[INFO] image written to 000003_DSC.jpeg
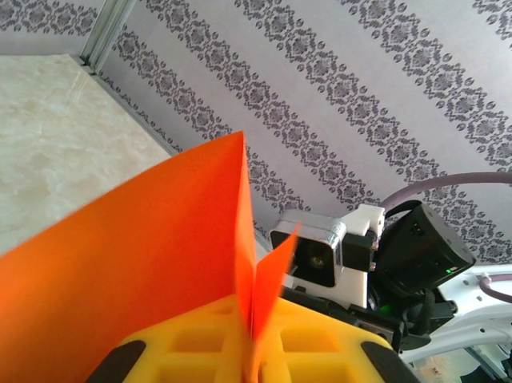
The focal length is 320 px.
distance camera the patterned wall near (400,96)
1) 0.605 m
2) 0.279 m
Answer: 1
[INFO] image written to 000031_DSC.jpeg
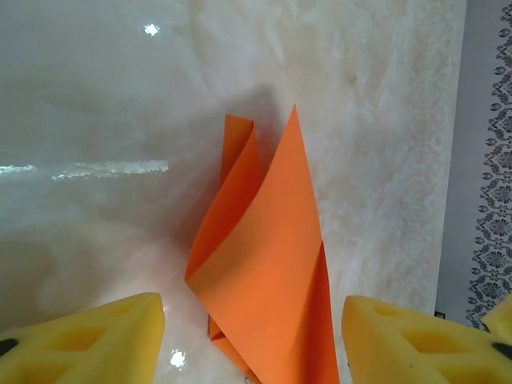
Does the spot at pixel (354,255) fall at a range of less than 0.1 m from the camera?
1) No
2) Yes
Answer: 1
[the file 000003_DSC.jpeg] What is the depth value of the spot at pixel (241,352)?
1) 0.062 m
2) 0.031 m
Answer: 1
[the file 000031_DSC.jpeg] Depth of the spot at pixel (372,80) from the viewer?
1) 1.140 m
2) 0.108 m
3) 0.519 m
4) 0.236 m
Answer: 4
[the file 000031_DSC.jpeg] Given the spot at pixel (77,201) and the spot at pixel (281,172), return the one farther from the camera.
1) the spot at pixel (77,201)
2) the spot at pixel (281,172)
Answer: 2
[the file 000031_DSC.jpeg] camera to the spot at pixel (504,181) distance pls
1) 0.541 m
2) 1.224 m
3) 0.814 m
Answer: 1
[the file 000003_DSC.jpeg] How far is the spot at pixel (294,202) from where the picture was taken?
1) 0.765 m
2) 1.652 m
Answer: 1
